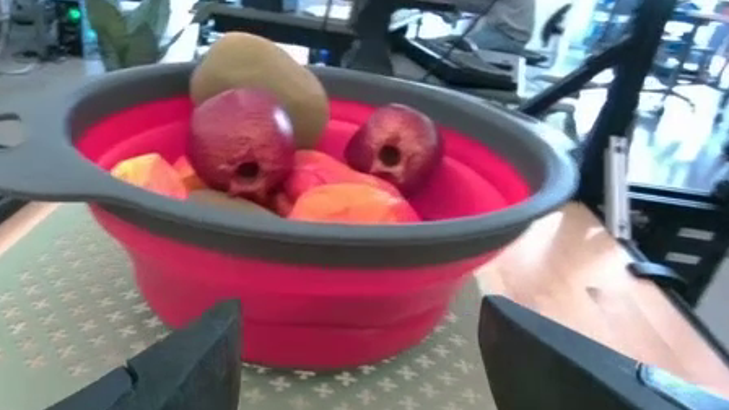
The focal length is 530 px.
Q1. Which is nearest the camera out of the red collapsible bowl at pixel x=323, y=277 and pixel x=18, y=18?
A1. That would be the red collapsible bowl at pixel x=323, y=277.

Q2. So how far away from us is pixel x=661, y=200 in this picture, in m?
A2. About 0.85 meters.

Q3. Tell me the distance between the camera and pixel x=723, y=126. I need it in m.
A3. I'd say 4.37 meters.

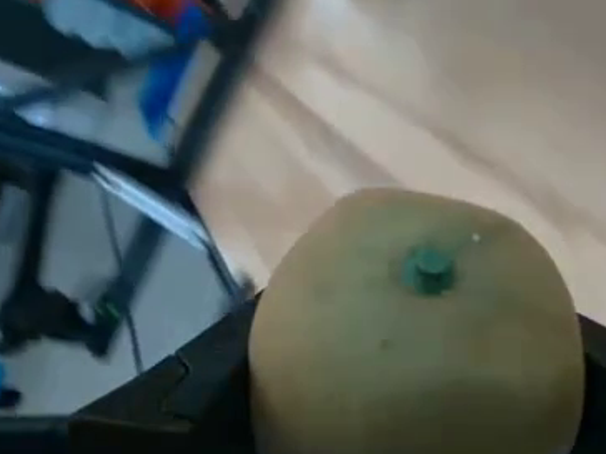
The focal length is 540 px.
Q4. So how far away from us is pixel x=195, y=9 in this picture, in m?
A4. About 2.36 meters.

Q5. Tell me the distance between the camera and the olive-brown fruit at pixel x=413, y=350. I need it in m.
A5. I'd say 0.07 meters.

